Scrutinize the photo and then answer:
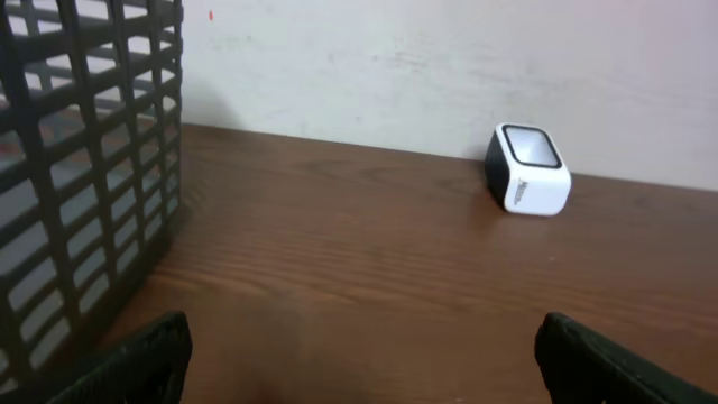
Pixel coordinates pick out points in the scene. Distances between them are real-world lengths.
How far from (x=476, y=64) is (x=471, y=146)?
0.435ft

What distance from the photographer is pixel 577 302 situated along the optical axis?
14.10 inches

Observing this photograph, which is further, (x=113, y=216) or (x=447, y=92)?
(x=447, y=92)

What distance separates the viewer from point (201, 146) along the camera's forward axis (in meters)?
0.536

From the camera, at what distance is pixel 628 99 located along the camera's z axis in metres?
0.571

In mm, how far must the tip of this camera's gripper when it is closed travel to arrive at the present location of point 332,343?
203

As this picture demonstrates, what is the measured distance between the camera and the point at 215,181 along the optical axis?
0.460m

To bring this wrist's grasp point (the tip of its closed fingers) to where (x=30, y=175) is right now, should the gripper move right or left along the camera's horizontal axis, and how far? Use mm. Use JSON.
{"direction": "left", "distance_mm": 145}

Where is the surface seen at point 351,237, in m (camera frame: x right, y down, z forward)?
(-0.010, 0.038, 0.399)

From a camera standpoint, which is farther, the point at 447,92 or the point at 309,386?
the point at 447,92

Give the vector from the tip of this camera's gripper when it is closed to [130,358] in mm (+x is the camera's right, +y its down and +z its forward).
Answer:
(-45, -2, -23)

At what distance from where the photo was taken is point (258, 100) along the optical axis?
1.869 feet

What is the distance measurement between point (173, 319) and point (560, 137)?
2.145 feet

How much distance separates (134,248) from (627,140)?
2.360 ft

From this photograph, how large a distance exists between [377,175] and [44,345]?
40.4cm

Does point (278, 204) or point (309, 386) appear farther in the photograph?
point (278, 204)

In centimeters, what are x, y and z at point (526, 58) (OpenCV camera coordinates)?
(24.5, -21.3, 53.5)

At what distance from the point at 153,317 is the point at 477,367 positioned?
0.254m

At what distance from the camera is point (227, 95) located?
0.567m

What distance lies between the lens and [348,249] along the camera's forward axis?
15.03 inches

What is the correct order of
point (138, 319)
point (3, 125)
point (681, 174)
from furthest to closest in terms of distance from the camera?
point (681, 174), point (138, 319), point (3, 125)

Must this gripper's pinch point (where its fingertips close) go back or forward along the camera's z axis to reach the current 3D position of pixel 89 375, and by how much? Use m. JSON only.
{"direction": "back", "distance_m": 0.033}

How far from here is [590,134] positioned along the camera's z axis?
1.972ft

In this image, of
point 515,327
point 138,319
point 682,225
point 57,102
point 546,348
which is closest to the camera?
point 546,348

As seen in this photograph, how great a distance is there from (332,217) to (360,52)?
0.257 m

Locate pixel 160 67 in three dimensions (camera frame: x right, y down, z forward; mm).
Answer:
(-141, -95, 255)

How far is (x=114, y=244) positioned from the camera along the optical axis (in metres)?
0.239
